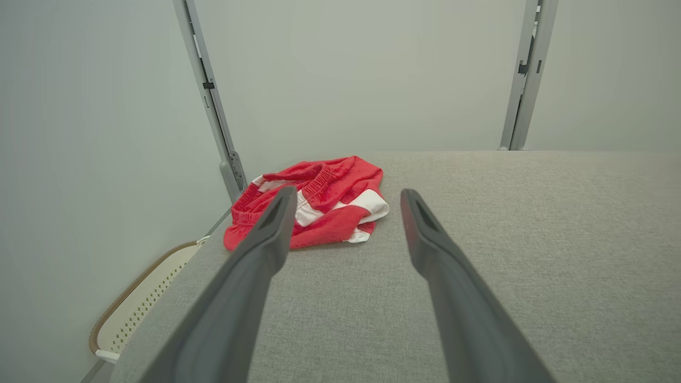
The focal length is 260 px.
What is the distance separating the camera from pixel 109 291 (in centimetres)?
51.5

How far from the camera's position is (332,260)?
0.29 metres

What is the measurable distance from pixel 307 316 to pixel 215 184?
0.73 metres

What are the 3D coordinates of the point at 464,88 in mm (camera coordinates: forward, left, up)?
(785, -380, 292)

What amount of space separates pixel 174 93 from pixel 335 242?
0.66 meters

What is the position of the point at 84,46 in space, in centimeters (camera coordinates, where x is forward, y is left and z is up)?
(47.4, 49.1, 26.6)

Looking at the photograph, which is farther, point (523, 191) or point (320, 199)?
point (523, 191)

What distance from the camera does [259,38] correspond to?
0.81 metres

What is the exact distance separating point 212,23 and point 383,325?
0.96m

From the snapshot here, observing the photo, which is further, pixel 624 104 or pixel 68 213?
pixel 624 104

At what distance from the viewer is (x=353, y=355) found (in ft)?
0.69

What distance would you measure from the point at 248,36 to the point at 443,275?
944mm

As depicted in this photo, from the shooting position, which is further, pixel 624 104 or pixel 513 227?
pixel 624 104

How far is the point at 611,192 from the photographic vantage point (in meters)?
0.34

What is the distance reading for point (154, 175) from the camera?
2.062ft

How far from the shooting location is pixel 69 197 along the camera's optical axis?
452 mm

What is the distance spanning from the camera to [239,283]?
6.6 cm

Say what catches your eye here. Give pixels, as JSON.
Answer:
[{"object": "crumpled garment", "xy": [346, 194]}]
